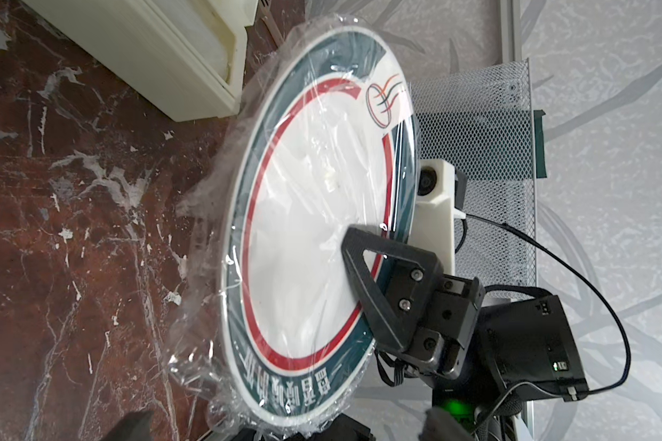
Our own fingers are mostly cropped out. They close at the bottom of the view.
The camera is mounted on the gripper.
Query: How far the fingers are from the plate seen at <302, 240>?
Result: 0.090 m in a straight line.
